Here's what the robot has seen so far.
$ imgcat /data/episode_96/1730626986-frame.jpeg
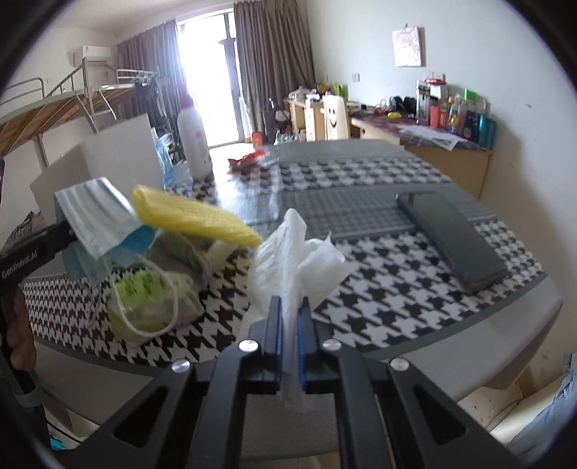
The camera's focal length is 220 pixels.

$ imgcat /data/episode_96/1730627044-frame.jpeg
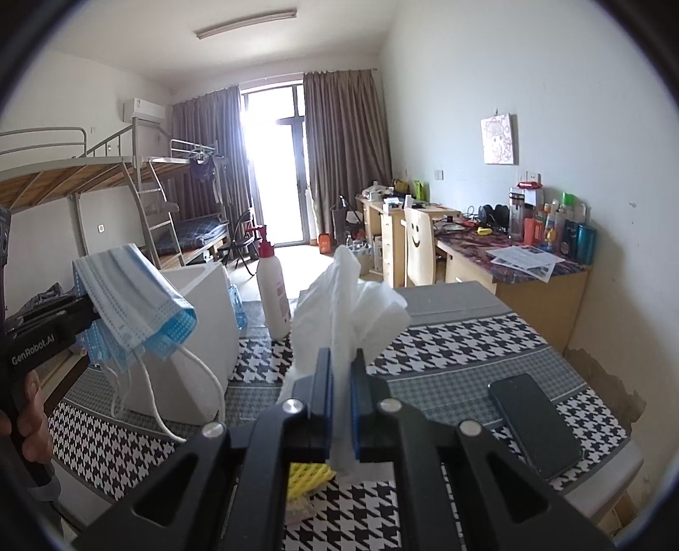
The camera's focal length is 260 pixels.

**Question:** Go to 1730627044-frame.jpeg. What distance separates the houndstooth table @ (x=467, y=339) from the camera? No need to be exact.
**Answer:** That's 40 centimetres.

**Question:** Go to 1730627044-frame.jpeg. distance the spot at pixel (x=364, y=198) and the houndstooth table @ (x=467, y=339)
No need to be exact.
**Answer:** Roughly 288 centimetres.

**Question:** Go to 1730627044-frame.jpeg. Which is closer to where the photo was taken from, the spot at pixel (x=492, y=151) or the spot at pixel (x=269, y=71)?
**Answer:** Going with the spot at pixel (x=492, y=151).

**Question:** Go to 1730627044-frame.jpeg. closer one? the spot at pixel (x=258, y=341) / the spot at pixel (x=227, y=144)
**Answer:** The spot at pixel (x=258, y=341).

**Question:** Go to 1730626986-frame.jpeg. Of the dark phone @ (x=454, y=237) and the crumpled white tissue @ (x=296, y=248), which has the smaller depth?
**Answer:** That's the crumpled white tissue.

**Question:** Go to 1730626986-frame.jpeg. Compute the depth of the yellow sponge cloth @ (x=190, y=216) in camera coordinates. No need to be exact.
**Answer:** It's about 14 centimetres away.

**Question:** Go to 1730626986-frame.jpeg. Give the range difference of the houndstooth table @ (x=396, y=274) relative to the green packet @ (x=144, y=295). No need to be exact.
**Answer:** Around 5 centimetres, I think.

